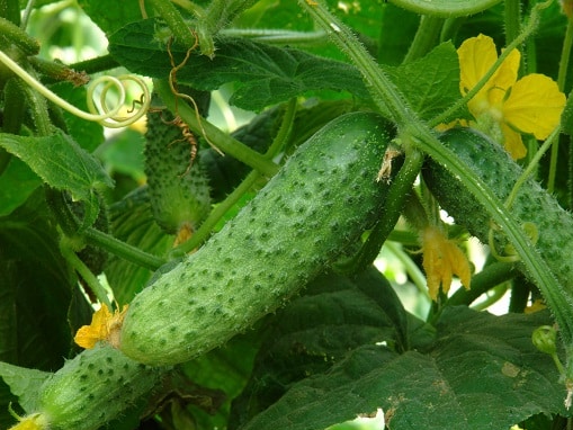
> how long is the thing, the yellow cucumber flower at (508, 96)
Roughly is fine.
Best guess, 2 inches.
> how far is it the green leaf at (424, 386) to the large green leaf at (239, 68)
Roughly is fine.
I'd say 5 inches.
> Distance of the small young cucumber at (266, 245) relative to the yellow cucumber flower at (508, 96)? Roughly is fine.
Around 5 inches, point to point.
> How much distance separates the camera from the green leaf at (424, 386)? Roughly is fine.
The depth is 22 inches.
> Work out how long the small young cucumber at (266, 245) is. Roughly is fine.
It's about 4 inches long.
